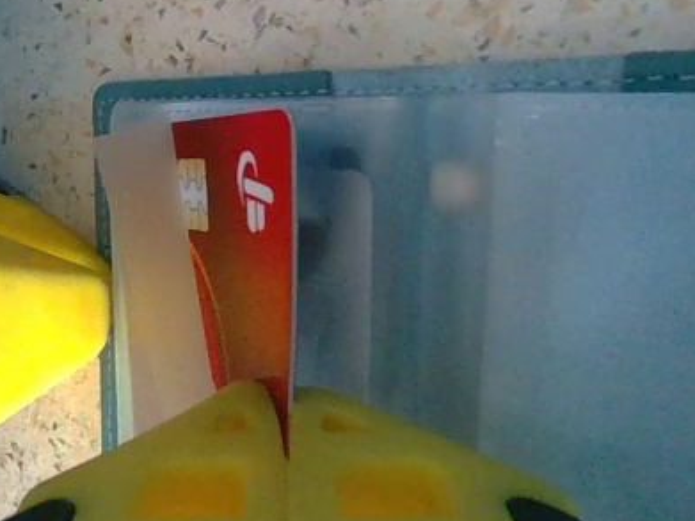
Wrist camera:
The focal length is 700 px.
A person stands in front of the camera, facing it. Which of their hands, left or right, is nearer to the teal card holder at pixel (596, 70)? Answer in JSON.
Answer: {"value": "left"}
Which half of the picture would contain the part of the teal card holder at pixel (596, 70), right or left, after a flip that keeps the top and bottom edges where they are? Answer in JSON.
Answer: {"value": "left"}
